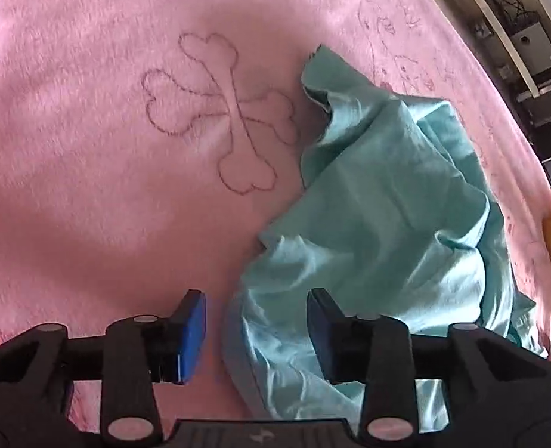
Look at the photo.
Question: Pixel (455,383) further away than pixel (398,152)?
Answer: no

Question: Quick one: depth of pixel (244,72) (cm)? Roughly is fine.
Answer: about 23 centimeters

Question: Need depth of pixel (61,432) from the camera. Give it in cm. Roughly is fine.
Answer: about 6 centimeters

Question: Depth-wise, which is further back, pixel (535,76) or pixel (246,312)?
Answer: pixel (535,76)

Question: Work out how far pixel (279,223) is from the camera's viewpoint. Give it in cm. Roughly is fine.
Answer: about 21 centimeters

